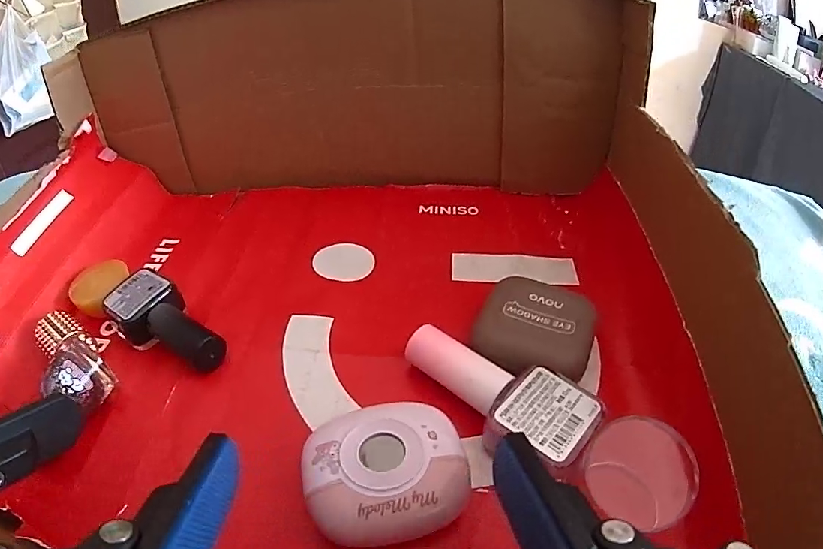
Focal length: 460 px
Carrying the pink case at pixel [356, 507] to the box at pixel [511, 82] means a horizontal move to the right in the frame.
Camera depth of the box at pixel [511, 82] relative to the pink case at pixel [356, 507]: farther.
The vertical direction in the picture that takes the brown case at pixel [532, 324] to the box at pixel [511, 82] is up.
The translation of the pink case at pixel [356, 507] that puts it where the brown case at pixel [532, 324] is, in camera coordinates, is 7 cm to the right, 5 cm up and 5 cm forward.
